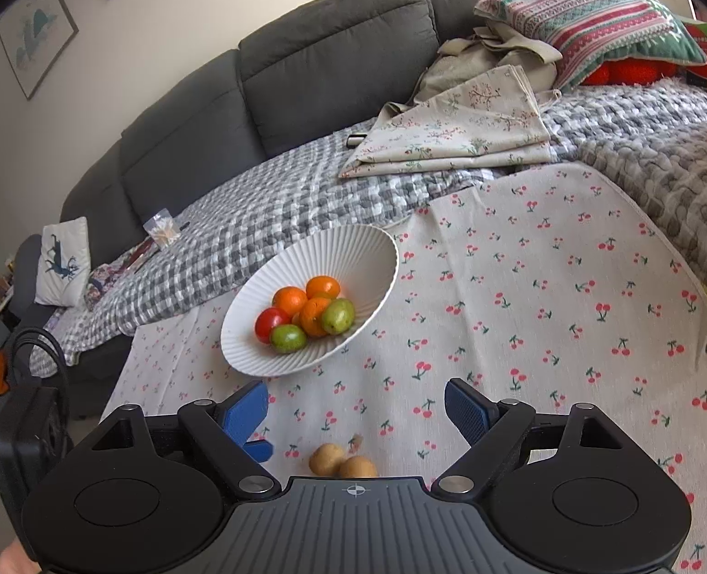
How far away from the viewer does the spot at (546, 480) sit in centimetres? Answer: 5.0 centimetres
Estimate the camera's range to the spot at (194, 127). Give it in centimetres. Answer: 91.3 centimetres
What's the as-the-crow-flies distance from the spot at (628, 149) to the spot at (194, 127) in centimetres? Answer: 108.9 centimetres
